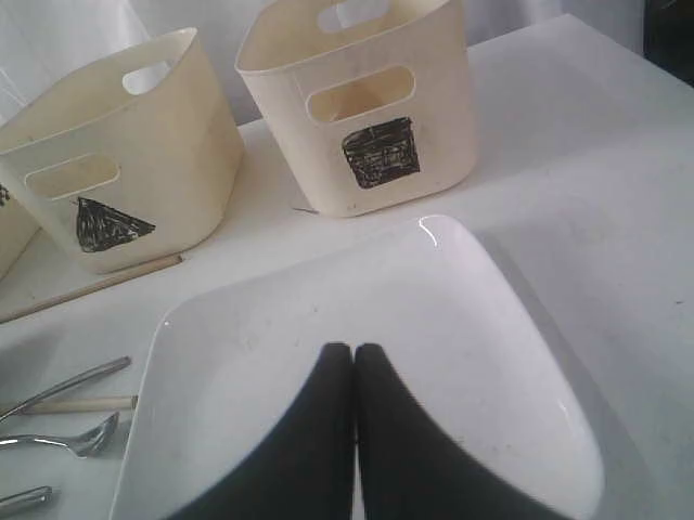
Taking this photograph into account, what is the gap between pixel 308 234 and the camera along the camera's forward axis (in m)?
0.47

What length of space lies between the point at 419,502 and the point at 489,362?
0.26 metres

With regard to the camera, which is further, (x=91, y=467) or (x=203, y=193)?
(x=203, y=193)

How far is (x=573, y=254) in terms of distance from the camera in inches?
13.85

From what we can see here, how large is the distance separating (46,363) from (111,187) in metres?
0.16

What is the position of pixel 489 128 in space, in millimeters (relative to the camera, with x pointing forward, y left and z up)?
(511, -137, 105)

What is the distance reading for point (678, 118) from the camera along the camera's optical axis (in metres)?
0.43

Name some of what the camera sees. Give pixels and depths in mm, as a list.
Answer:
- large white plate (434, 325): 340 mm

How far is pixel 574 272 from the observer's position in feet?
1.11

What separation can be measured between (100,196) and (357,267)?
0.24 metres

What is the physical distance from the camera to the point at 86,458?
352mm

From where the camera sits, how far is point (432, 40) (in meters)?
0.35

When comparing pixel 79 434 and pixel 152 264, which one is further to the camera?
pixel 152 264

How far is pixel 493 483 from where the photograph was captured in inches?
2.67

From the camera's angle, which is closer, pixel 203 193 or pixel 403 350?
pixel 403 350

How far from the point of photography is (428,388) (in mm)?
305

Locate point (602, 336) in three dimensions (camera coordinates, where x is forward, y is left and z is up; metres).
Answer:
(0.297, -0.142, -0.054)

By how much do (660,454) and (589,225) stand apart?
0.17 m
